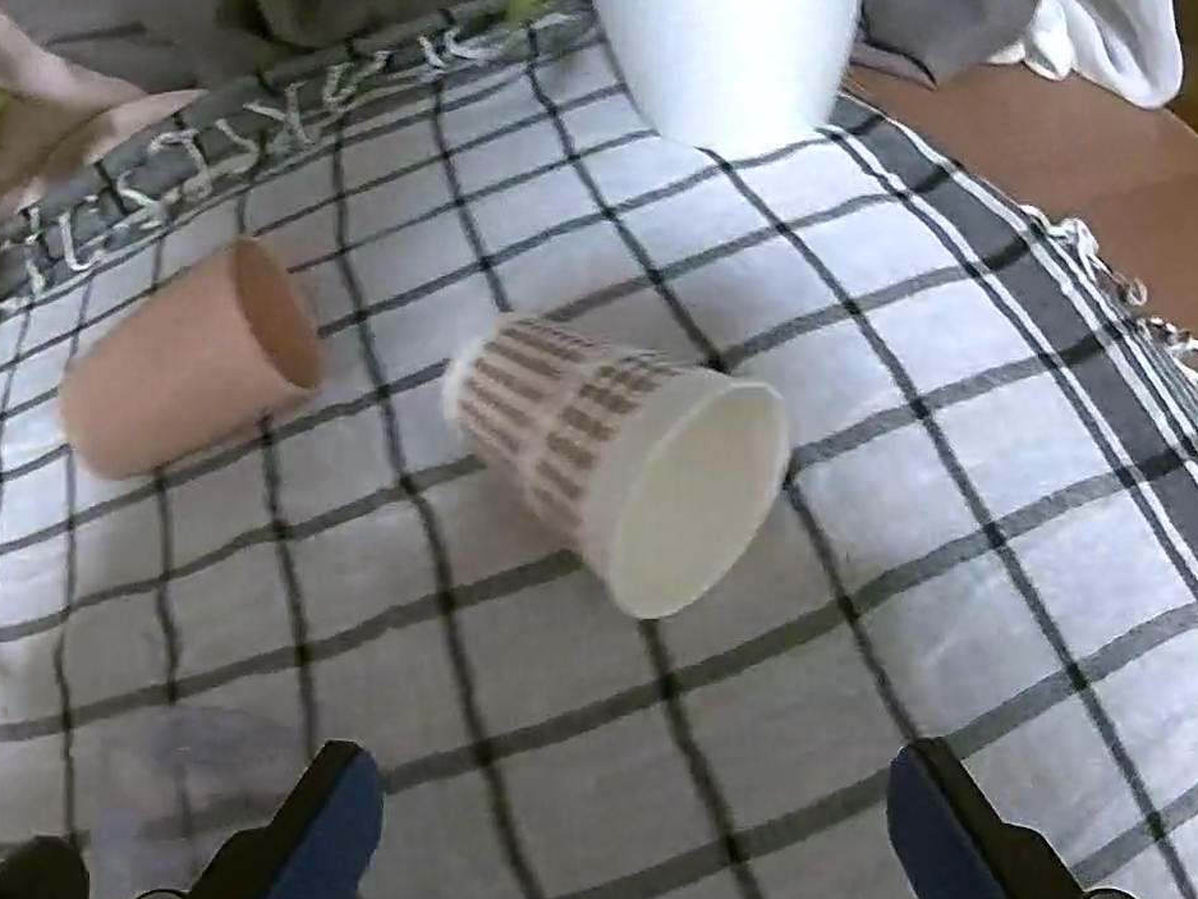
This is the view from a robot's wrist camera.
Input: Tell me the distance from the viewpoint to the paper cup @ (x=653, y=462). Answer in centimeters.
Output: About 19.2 centimeters from the camera.
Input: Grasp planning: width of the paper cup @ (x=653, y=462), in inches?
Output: About 2.3 inches across.
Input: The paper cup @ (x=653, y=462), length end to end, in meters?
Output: Estimated 0.099 meters.
